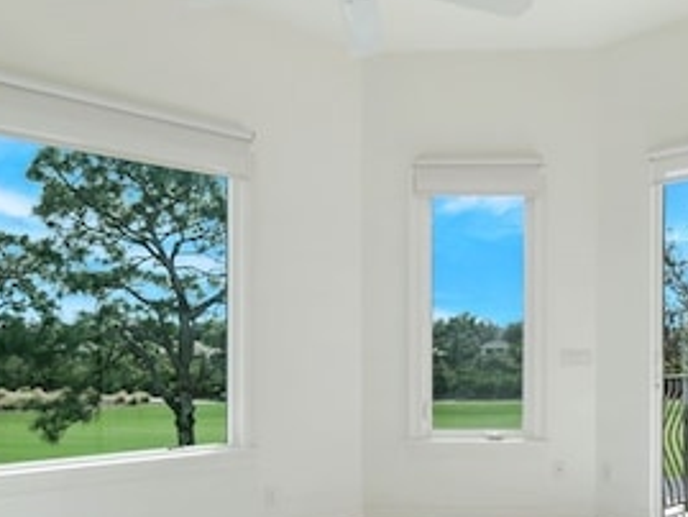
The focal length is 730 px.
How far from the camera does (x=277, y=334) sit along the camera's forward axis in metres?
4.48

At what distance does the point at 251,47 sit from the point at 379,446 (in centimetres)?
259

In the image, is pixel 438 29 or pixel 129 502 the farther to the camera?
pixel 438 29

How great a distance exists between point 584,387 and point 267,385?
2038 mm

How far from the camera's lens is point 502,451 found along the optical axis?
4.57 meters

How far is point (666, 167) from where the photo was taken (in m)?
4.36

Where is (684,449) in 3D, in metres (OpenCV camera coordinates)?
(2.15, 1.20, 4.27)

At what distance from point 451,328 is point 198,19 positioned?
239 centimetres

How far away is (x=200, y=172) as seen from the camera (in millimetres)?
4377

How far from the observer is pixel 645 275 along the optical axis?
4376mm

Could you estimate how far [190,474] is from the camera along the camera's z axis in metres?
4.03

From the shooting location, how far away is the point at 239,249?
175 inches

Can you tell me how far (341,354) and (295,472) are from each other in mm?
815

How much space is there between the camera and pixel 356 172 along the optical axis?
499cm

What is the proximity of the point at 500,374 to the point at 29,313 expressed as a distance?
2824 mm

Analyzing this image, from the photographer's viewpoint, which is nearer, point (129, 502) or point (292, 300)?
point (129, 502)

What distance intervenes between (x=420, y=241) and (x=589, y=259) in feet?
3.66

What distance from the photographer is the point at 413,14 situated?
14.5 feet

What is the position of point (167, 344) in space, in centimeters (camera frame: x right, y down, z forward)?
(-98, 51, 421)

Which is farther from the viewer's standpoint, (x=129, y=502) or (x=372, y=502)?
(x=372, y=502)

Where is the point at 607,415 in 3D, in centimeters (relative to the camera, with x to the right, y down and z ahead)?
(171, 102, 445)
